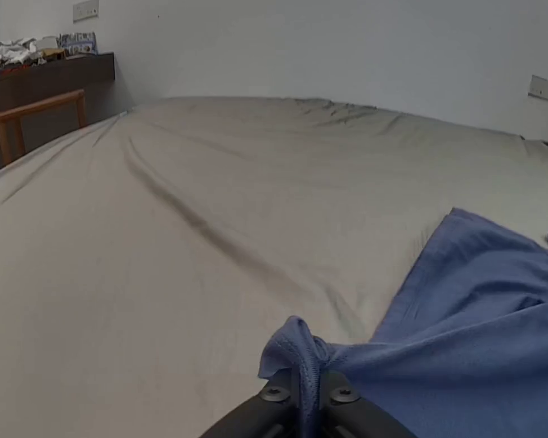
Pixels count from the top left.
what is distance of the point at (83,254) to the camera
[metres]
About 0.349 metres.
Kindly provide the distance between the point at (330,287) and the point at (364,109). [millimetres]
About 1043 millimetres.
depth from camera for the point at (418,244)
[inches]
About 14.7 inches.
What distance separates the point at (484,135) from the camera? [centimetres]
About 101.4 centimetres.
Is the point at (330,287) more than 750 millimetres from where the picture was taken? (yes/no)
No.
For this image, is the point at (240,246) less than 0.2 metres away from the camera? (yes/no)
No.
